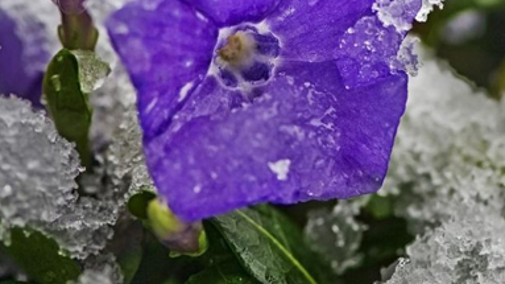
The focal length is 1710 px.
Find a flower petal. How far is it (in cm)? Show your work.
Position in the image: (162, 54)
Edge pixels: (161, 0), (164, 128)
Size in the image = √((164 − 161)² + (128 − 0)²) = 128 px
Physical size ≈ 1.2 cm
Depth = focal length × physical size / size in the image = 1710 × 1.2 / 128 = 16.0 cm
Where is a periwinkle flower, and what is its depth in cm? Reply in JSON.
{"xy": [264, 70], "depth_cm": 17.0}
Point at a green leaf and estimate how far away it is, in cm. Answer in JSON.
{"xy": [280, 256], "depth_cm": 17.2}
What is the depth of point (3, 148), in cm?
16.5
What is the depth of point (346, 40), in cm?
16.7
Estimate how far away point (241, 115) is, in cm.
16.2
